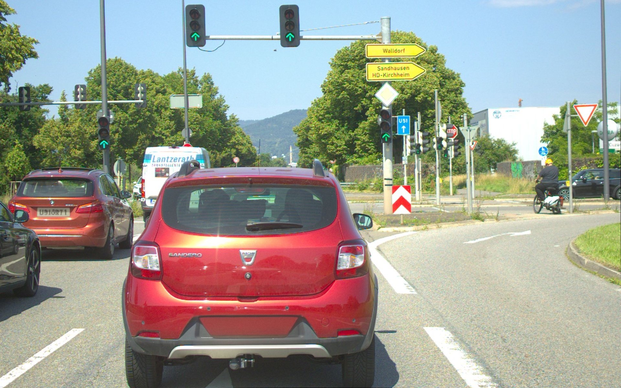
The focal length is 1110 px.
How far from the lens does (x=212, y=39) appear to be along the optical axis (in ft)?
121

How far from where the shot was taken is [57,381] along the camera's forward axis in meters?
8.22

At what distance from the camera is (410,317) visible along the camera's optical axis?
11.5 metres

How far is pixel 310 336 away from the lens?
23.2 feet

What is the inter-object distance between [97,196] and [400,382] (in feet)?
36.9

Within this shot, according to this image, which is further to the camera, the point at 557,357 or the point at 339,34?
the point at 339,34

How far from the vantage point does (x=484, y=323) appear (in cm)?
1118

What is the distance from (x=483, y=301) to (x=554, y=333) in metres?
2.90

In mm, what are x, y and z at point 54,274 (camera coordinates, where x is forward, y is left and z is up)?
(16323, 3739, -1238)

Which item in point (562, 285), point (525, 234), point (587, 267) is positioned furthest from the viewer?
point (525, 234)

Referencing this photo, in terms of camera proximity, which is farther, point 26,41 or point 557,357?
point 26,41

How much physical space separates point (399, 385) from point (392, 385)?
0.20 feet

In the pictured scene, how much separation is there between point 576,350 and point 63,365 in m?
4.32

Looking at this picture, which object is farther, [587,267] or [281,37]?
[281,37]

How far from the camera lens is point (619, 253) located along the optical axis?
1773cm

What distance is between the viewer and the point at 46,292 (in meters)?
14.0

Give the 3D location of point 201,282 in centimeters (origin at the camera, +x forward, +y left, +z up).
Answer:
(710, 69, -59)

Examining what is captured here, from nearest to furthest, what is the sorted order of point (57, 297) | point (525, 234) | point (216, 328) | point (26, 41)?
point (216, 328), point (57, 297), point (525, 234), point (26, 41)

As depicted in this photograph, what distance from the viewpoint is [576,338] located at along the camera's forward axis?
33.6 ft

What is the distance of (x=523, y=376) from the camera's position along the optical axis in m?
8.34

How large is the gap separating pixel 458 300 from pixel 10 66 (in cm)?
4773

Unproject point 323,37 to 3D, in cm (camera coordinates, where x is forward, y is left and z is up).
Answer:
(3724, -51, 510)

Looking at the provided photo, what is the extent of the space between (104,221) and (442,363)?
10.8m
